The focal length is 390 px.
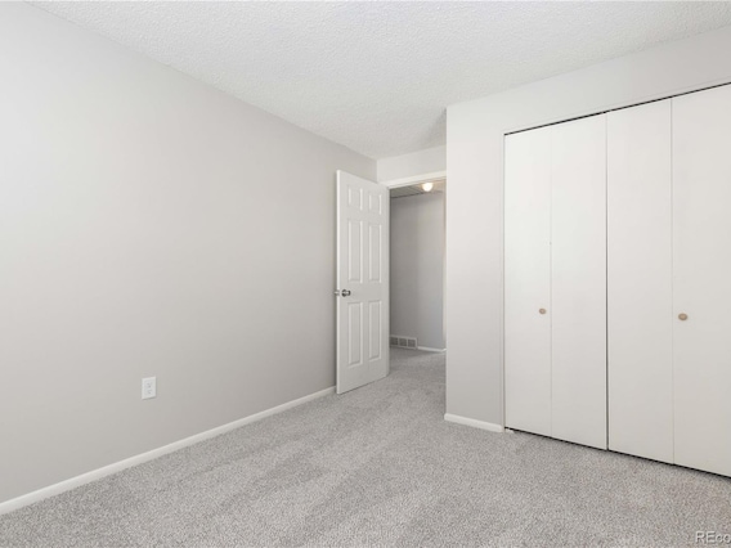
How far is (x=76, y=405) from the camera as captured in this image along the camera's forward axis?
195cm

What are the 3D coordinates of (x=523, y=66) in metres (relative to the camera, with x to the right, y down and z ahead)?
(0.93, -1.22, 2.32)

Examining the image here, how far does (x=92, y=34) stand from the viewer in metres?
2.01

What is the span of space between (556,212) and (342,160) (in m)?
2.03

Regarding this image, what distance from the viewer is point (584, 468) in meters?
2.09

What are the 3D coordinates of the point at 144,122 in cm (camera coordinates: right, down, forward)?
(-124, -85, 222)

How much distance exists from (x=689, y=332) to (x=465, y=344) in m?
1.25

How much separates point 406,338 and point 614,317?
3.73 metres

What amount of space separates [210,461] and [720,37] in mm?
3471

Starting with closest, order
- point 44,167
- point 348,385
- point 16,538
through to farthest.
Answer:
point 16,538
point 44,167
point 348,385

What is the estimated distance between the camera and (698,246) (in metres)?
2.03

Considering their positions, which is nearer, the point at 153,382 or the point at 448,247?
the point at 153,382

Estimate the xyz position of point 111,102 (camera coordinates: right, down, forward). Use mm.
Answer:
(-1337, -904, 2077)

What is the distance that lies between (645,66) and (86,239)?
3.09 meters

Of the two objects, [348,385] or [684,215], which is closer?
[684,215]

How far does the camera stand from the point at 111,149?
2075 mm

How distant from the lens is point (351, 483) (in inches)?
77.0

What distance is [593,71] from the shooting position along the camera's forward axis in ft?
7.59

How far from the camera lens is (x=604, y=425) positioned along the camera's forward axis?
2298 mm

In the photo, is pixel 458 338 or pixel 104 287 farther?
pixel 458 338

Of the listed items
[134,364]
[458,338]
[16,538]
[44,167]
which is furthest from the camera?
[458,338]

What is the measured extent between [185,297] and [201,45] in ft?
4.66

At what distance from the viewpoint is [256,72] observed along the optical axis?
239 centimetres
